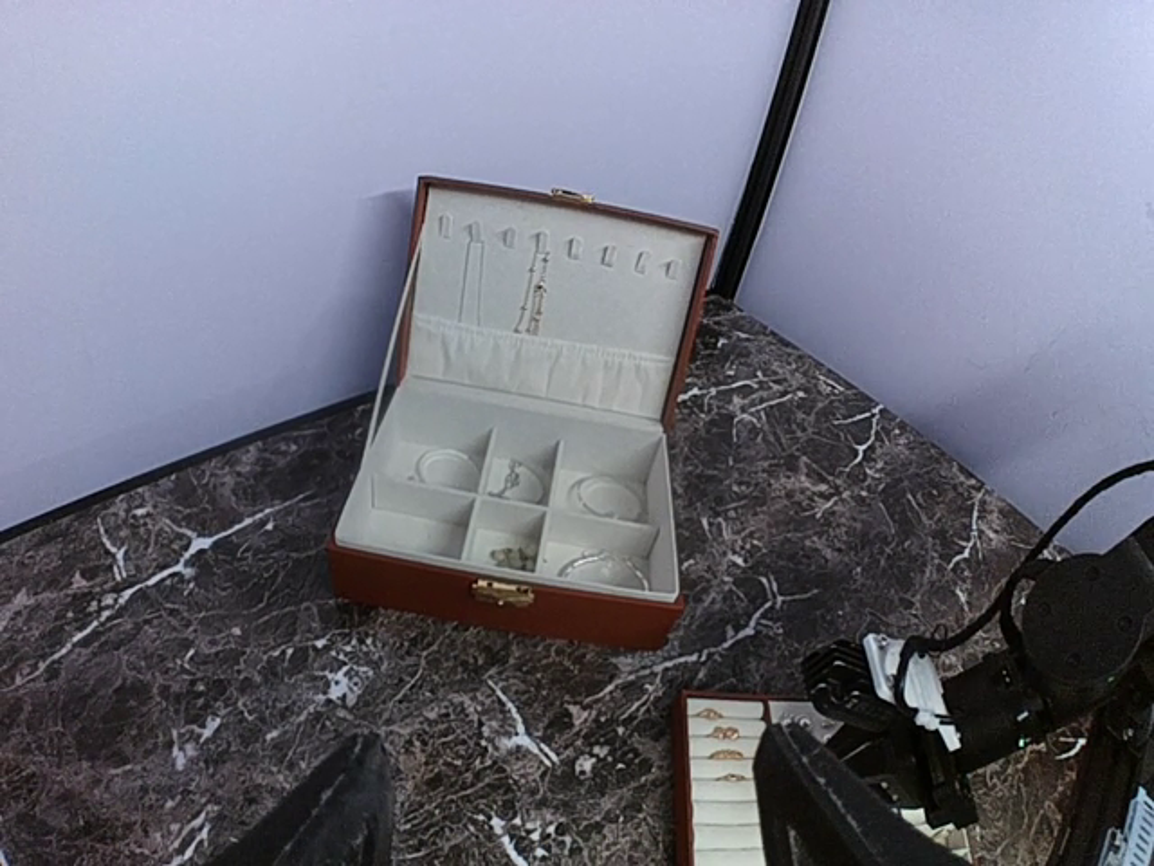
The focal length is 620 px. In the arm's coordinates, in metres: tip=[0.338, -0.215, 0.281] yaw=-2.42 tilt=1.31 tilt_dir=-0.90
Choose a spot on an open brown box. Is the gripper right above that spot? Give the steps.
Open brown box: at (503, 601)
Where the gripper would land: below the picture
Gap right in the picture ≈ -0.002 m
Gap up in the picture ≈ 0.191 m
Picture right, in the arm's axes = (cos(yaw), sin(yaw)) = (cos(-2.42), sin(-2.42)) = (-0.751, -0.661)
Picture up, in the arm's axes = (-sin(yaw), cos(yaw)) = (0.661, -0.751)
Move = gap right × picture right + gap up × picture up = -0.002 × (-0.751, -0.661) + 0.191 × (0.661, -0.751) = (0.128, -0.142) m
Target = tip + move = (0.338, -0.215) + (0.128, -0.142) = (0.466, -0.357) m
Length of the move = √(0.128² + (-0.142)²) = 0.191 m
Lined up (within 0.02 m)? 0.191 ≥ 0.02, so no
